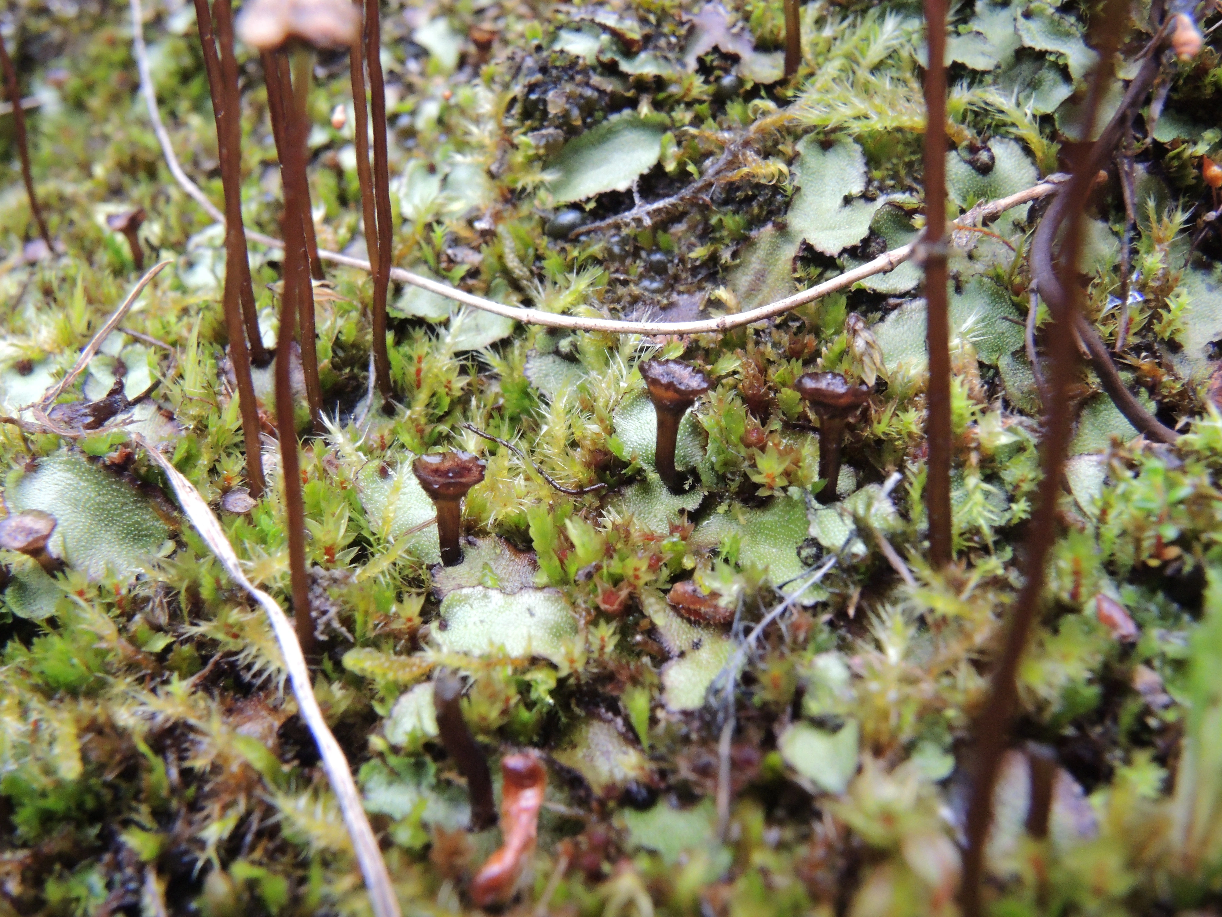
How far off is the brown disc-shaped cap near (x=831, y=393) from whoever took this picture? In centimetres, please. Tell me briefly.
About 4.7 centimeters from the camera.

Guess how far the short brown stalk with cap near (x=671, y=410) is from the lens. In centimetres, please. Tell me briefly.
That's 5.1 centimeters.

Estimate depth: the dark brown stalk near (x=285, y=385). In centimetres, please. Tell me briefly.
It's about 4.2 centimeters away.

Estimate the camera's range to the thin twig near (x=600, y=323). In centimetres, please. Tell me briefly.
The depth is 5.9 centimeters.

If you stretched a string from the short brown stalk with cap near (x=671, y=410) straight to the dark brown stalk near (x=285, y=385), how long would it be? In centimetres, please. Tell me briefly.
About 1.9 centimeters apart.

